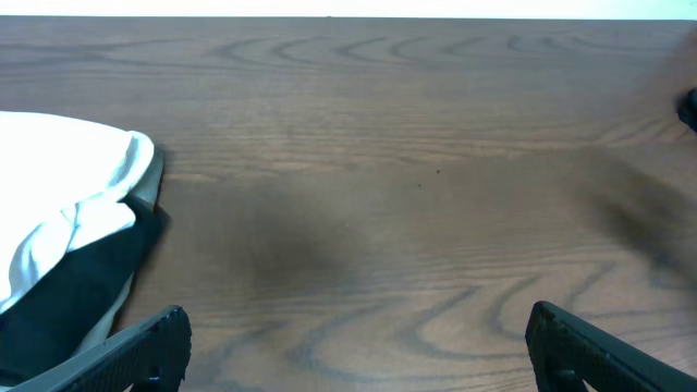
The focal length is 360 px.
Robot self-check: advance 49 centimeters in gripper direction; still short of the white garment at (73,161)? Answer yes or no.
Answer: no
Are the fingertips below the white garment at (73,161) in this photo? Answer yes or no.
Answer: Yes.
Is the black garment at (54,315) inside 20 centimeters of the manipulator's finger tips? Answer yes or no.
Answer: no
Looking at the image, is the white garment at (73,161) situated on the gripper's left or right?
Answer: The answer is left.
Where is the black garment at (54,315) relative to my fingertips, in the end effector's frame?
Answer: Shift 22.1 centimeters to the left, 12.2 centimeters down and 12.4 centimeters forward.
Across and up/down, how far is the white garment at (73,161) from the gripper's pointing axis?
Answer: Aligning the claw with the white garment at (73,161) in the gripper's own frame takes 24.5 centimeters to the left and 3.6 centimeters down.
